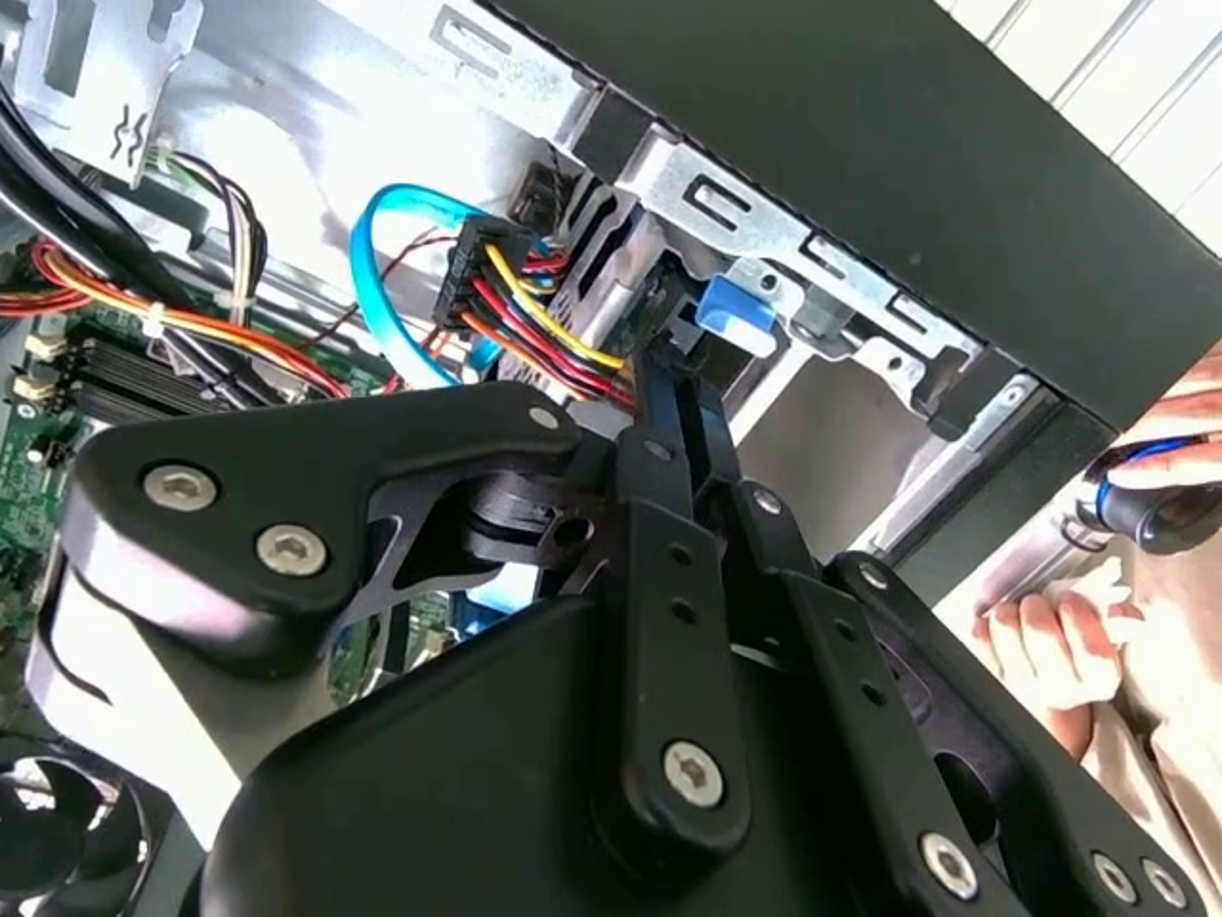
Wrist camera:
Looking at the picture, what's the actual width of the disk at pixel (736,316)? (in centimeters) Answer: 1.0 centimeters.
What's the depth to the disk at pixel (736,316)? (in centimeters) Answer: 15.0 centimeters.
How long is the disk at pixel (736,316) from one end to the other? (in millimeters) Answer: 17 millimeters.
